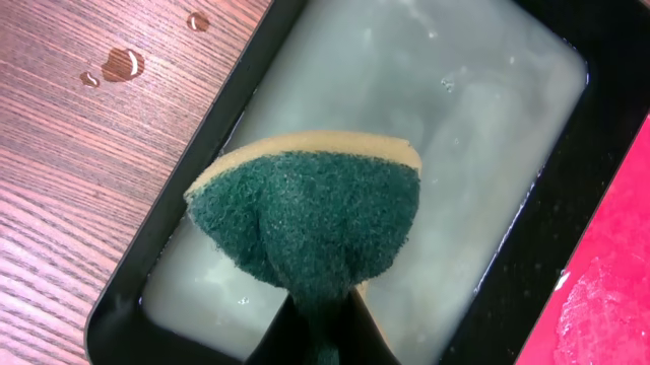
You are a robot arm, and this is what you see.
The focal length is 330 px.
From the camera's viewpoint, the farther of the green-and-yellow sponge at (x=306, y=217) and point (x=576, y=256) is point (x=576, y=256).
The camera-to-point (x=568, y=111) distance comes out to 8.1 inches.
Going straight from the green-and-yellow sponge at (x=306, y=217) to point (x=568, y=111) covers 8.3 inches.
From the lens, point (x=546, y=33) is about 7.8 inches away.
